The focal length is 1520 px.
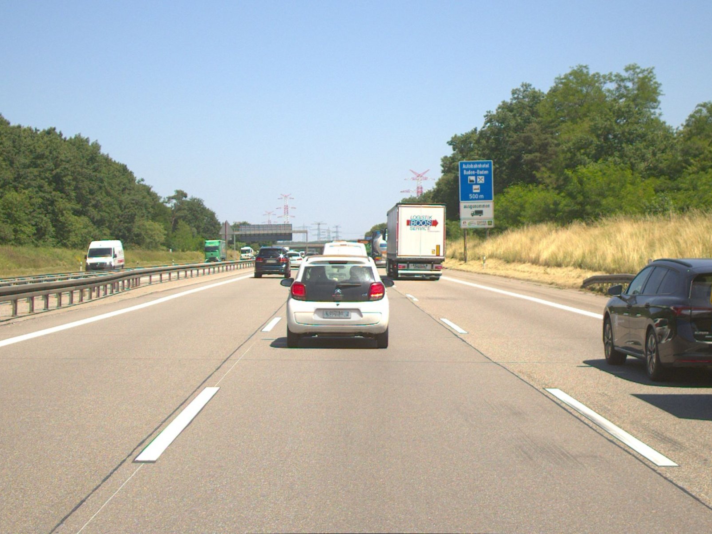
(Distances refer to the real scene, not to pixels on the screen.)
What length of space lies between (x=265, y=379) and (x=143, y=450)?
6555 mm

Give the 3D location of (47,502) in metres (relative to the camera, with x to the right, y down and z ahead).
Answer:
(-1.87, 1.42, 9.27)

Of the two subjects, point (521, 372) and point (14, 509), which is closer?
point (14, 509)

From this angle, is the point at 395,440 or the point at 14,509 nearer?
the point at 14,509

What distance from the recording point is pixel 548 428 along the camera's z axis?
13.4 metres

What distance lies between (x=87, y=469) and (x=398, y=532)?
10.2 ft

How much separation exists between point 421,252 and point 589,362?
188ft

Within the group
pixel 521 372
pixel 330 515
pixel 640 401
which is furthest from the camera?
pixel 521 372

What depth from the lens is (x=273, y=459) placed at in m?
11.1

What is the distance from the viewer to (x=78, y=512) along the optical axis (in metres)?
8.84

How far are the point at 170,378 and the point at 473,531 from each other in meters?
10.1

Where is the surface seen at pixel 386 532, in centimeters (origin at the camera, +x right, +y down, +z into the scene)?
(17, 144, 833)

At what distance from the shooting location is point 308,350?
2277 cm

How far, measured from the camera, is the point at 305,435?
12734 millimetres

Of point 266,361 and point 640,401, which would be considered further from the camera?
point 266,361

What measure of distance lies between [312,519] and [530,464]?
283 centimetres

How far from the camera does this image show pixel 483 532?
839cm

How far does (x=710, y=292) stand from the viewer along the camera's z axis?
17.0 meters

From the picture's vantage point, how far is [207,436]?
12.6m

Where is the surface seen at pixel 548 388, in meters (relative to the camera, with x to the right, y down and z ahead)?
(2.17, 1.37, 17.25)

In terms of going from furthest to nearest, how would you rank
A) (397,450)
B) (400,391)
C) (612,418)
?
(400,391) > (612,418) > (397,450)

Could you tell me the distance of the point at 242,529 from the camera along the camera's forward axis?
331 inches

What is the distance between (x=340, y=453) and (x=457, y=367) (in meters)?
8.91
